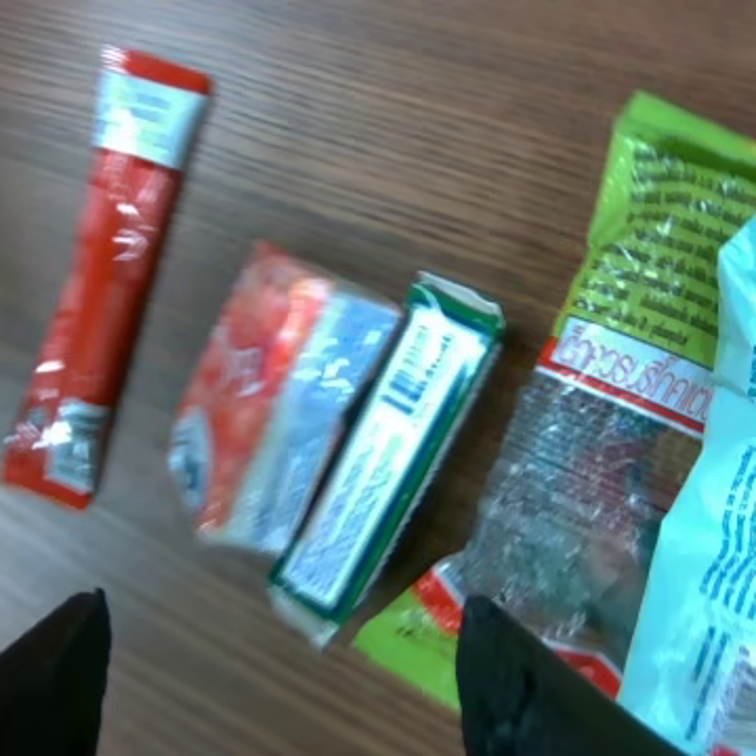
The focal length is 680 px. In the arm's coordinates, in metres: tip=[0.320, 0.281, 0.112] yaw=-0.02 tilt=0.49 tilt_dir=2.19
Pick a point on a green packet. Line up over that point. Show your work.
Green packet: pixel (425, 389)
Spot straight below the gripper: (383, 496)
Error right in the image: about 0.010 m
Error up in the image: about 0.028 m
Image right, in the arm's axes = (cos(yaw), sin(yaw)) = (cos(-0.02), sin(-0.02)) = (1.000, -0.020)
Image up, in the arm's axes = (-sin(yaw), cos(yaw)) = (0.020, 1.000)
Move = error right * image right + error up * image up = 0.010 * (1.000, -0.020) + 0.028 * (0.020, 1.000) = (0.011, 0.028) m
Goal = tip + move = (0.320, 0.281) + (0.011, 0.028) = (0.331, 0.309) m
Length of the move = sqrt(0.011^2 + 0.028^2) = 0.030 m
Lined up to begin with (within 0.02 m)? 0.030 >= 0.02, so no
